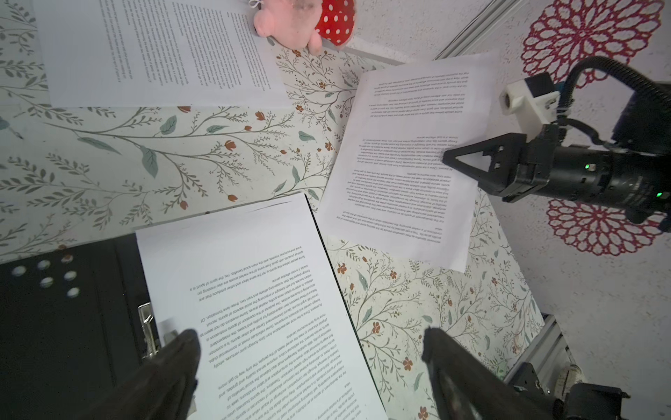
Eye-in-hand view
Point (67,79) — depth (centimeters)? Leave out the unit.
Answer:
26.3
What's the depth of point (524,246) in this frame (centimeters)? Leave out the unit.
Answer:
64.3
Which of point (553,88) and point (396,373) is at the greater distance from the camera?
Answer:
point (396,373)
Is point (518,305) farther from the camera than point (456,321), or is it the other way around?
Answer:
point (518,305)
